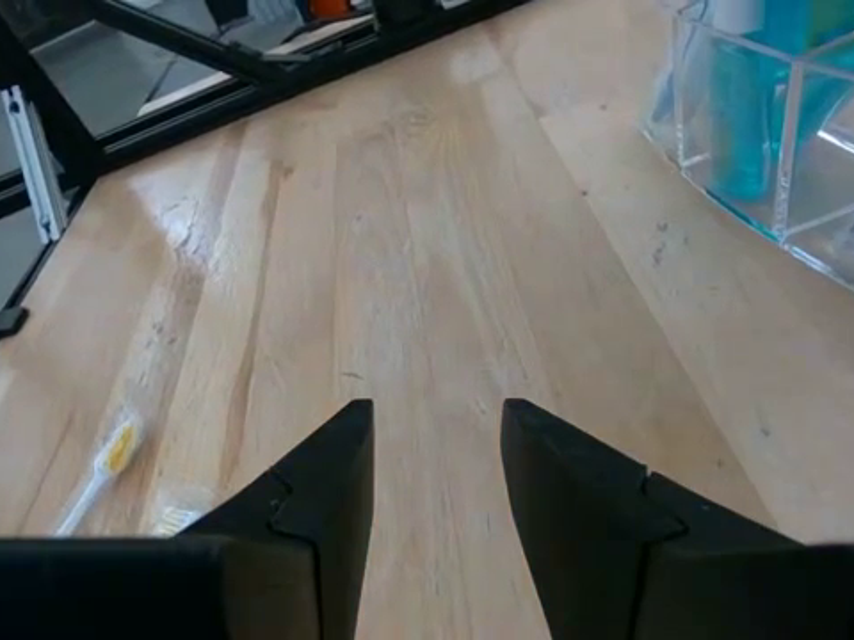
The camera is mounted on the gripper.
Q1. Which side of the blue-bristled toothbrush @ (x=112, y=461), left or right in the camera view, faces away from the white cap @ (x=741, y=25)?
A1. Left.

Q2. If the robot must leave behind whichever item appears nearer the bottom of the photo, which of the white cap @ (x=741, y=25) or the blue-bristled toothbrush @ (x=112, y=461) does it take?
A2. The white cap.

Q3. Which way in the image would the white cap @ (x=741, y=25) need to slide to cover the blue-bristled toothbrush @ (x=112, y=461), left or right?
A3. Left.

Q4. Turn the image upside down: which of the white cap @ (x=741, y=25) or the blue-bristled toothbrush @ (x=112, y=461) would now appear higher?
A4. The blue-bristled toothbrush.

